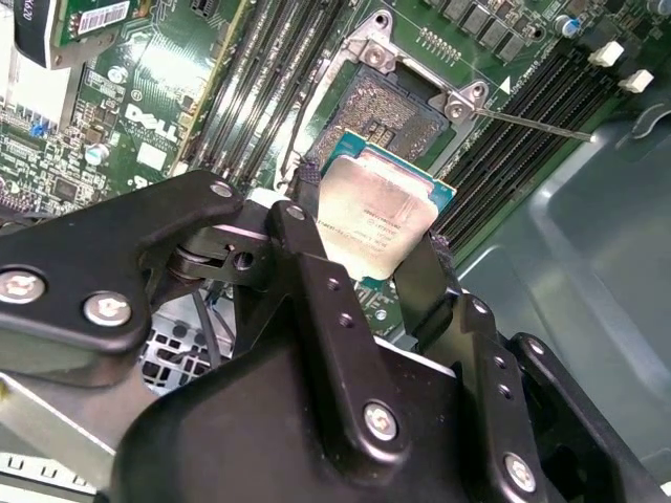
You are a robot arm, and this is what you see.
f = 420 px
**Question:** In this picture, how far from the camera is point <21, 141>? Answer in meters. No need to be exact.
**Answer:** 0.21 meters

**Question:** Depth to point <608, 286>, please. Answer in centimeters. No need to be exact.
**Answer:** 17 centimeters

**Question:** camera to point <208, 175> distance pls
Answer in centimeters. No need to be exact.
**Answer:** 11 centimeters

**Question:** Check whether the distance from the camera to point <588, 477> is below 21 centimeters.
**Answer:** yep

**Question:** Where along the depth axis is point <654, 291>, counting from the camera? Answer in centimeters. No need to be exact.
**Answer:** 15 centimeters

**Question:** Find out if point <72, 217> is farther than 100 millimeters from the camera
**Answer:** nope

